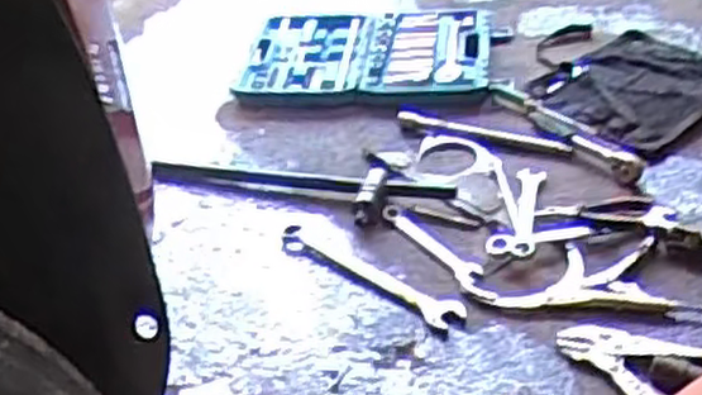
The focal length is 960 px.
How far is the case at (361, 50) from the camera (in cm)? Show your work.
Edges: (245, 62), (490, 54)
Real span parallel to the image plane ≈ 38.7 cm
Apparent span = √((490 - 245)² + (62 - 54)²) = 245 px
Depth = focal length × real span / apparent span = 960 × 38.7 / 245 = 151.6 cm
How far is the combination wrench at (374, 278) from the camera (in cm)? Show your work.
Edges: (282, 235), (464, 322)
Real span parallel to the image plane ≈ 23.6 cm
Apparent span = √((464 - 282)² + (322 - 235)²) = 202 px
Depth = focal length × real span / apparent span = 960 × 23.6 / 202 = 112.2 cm
